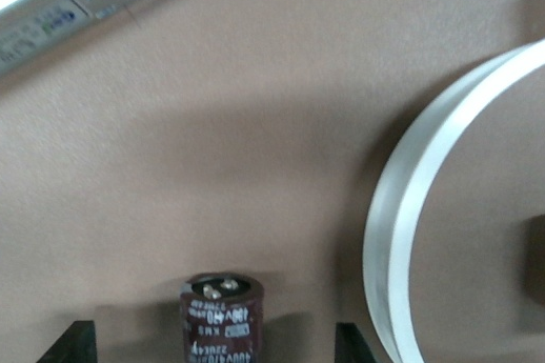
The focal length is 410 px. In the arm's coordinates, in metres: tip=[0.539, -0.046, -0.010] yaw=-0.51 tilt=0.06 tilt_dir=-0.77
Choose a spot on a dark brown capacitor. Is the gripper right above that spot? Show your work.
Dark brown capacitor: at (222, 355)
Spot straight below the gripper: (215, 344)
Error right in the picture ≈ 0.003 m
Error up in the picture ≈ 0.013 m, after correcting for the viewing angle (in raw pixels, the point is below the landing spot)
Picture right, in the arm's axes = (cos(yaw), sin(yaw)) = (cos(-0.51), sin(-0.51)) = (0.873, -0.488)
Picture up, in the arm's axes = (-sin(yaw), cos(yaw)) = (0.488, 0.873)
Move = error right * picture right + error up * picture up = 0.003 * (0.873, -0.488) + 0.013 * (0.488, 0.873) = (0.009, 0.010) m
Goal = tip + move = (0.539, -0.046) + (0.009, 0.010) = (0.548, -0.036) m
Length of the move = sqrt(0.009^2 + 0.010^2) = 0.013 m
Lined up (within 0.02 m)? 0.013 < 0.02, so yes
